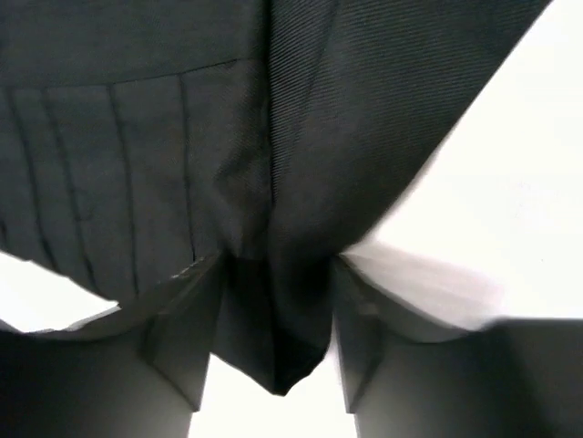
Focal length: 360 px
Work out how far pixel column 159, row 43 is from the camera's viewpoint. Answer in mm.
The camera is 152 mm from pixel column 159, row 43.
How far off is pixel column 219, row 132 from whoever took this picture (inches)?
Depth: 5.9 in.
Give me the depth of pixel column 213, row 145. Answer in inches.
Its depth is about 6.1 in.
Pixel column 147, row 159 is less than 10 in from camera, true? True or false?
true
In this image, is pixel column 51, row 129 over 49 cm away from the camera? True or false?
false
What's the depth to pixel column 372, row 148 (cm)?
Close to 11.9 cm.
